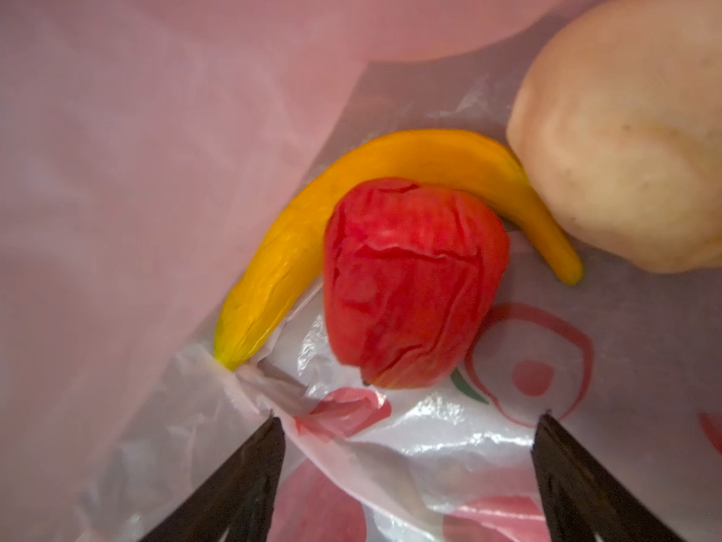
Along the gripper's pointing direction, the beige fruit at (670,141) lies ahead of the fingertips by 1.4 centimeters.
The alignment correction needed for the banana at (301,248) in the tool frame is 5.3 centimeters to the left and 2.7 centimeters up.
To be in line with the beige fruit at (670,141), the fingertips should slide 6.2 centimeters to the right.
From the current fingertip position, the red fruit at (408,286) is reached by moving 0.1 centimeters to the right, 4.2 centimeters up and 1.6 centimeters forward.
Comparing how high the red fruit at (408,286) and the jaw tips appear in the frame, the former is higher.
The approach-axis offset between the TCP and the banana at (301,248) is 7.8 centimeters.
